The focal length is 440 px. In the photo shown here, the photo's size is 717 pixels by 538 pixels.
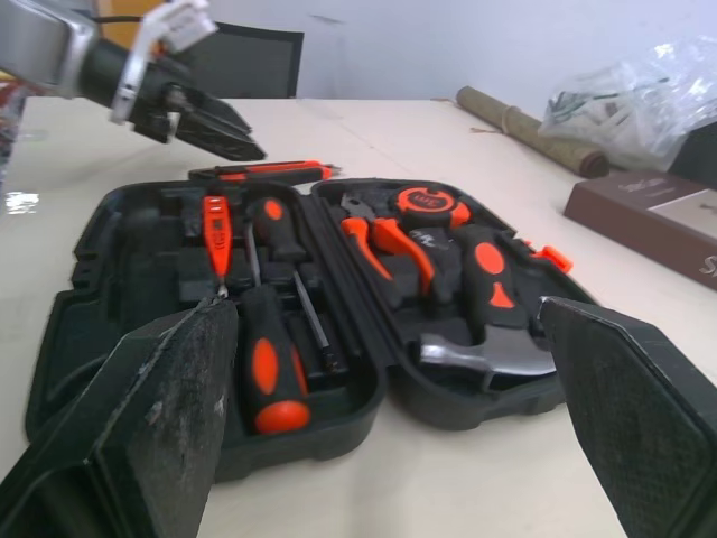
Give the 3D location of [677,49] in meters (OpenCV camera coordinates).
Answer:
(0.377, -0.261, 0.518)

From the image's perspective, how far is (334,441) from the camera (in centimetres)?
17.8

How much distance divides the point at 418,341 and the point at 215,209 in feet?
0.616

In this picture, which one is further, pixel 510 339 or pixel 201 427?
pixel 510 339

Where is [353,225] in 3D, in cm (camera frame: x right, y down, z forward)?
(-0.5, -3.2, 32.0)

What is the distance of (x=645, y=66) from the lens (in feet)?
1.722

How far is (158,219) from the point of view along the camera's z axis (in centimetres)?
32.1

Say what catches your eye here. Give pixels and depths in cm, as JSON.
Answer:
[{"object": "case", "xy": [337, 304], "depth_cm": 24.5}]

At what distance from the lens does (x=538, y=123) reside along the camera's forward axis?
2.240ft

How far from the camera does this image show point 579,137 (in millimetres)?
620

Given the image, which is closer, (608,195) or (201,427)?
(201,427)

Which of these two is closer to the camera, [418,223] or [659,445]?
[659,445]

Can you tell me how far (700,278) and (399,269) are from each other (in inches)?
11.48

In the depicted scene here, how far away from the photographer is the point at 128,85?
0.323 m

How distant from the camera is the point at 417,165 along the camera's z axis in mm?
543

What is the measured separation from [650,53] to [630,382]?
629 millimetres

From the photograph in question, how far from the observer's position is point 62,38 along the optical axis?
306mm

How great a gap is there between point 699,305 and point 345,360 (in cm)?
30.8
